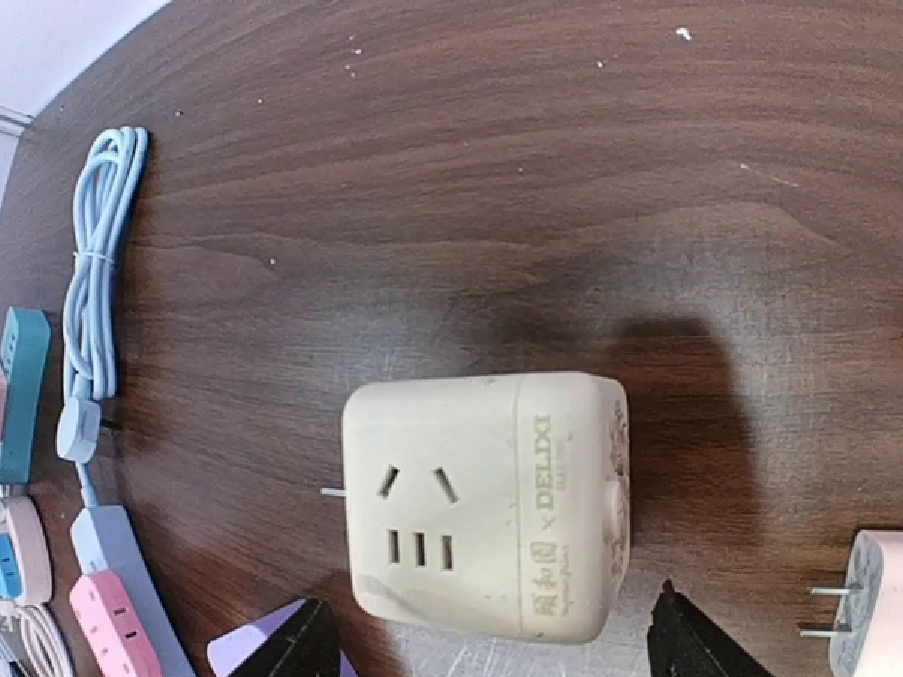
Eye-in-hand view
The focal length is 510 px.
Query: Does a push to the left in the image carry the cream cube adapter at <487, 483> toward or away from the pale pink adapter at <900, 562>?
Result: Away from
Query: In a horizontally flipped copy of this photo, is the pale pink adapter at <900, 562> to the right or left of the cream cube adapter at <487, 483>?
Result: Left
